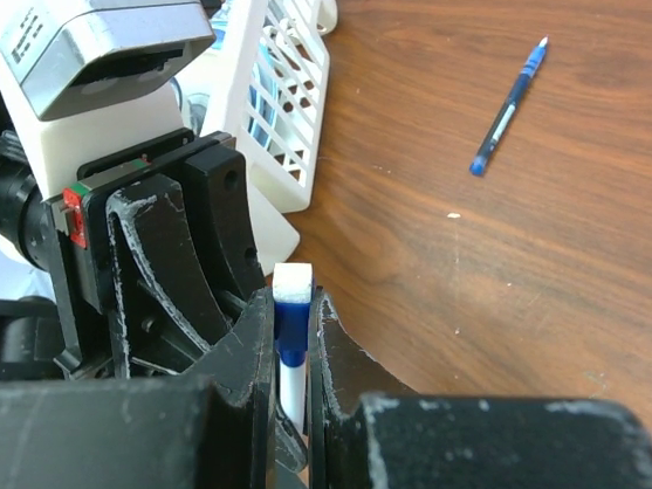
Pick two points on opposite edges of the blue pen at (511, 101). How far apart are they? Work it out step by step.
True size ≈ 12.2 cm
Endpoints: (474, 175), (545, 37)
Size in pixels = √((545 − 474)² + (175 − 37)²) = 155 px
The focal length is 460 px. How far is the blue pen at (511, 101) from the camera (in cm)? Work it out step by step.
Depth = focal length × true size ÷ size in pixels = 460 × 12.2 ÷ 155 = 36.2 cm
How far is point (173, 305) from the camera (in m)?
0.153
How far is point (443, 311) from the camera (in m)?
0.326
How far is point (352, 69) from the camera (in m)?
0.463
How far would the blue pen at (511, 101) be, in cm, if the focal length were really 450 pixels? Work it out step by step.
Depth = focal length × true size ÷ size in pixels = 450 × 12.2 ÷ 155 = 35.4 cm
